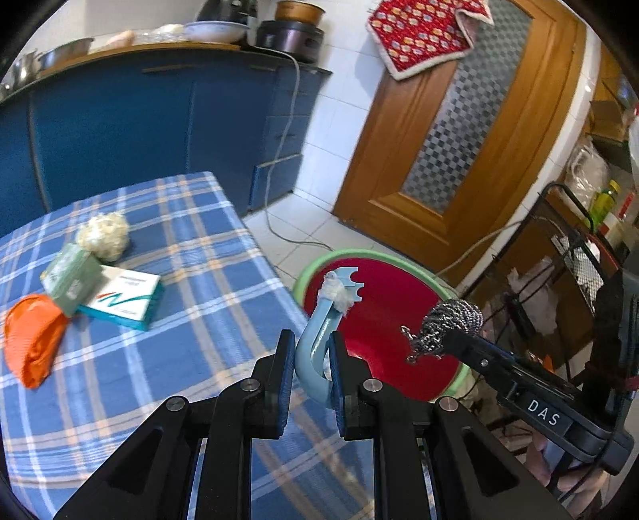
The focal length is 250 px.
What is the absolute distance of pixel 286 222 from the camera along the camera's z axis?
1.276m

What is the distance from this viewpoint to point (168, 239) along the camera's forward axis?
0.816 feet

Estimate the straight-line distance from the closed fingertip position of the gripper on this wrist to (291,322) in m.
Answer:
0.094

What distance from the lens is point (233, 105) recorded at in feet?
2.195

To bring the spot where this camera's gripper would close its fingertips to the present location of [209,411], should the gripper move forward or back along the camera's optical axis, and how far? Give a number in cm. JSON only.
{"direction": "back", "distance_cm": 6.3}

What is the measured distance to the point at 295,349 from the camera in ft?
0.364

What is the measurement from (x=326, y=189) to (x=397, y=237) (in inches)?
19.38

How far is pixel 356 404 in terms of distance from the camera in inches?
2.82

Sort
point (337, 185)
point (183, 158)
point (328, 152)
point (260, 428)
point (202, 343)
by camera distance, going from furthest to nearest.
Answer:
point (337, 185), point (328, 152), point (183, 158), point (202, 343), point (260, 428)

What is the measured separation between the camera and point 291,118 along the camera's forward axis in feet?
3.290

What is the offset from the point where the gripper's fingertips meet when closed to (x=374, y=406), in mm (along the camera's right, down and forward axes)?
(20, 8, -60)

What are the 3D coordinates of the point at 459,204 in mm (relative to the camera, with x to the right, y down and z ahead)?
(713, -335, 1026)

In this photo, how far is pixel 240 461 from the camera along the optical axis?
0.046 meters

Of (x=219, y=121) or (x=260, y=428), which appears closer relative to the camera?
(x=260, y=428)

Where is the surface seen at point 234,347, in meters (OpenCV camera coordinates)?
(-0.066, 0.061, 0.190)

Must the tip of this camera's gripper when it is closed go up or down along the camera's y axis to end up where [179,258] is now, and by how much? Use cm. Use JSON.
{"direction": "up", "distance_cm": 5.1}

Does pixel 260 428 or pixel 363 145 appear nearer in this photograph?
pixel 260 428

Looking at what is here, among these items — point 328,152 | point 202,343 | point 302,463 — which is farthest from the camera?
point 328,152

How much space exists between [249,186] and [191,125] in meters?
0.496

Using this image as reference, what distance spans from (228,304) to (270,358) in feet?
0.440

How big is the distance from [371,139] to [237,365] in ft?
3.759

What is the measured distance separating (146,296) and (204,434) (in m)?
0.158

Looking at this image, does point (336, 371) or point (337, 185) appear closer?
point (336, 371)

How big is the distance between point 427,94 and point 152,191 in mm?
1095

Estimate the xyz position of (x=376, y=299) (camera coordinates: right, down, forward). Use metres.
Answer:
(0.108, 0.045, 0.416)

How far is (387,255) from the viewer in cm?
37.4

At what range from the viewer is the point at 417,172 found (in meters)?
1.040
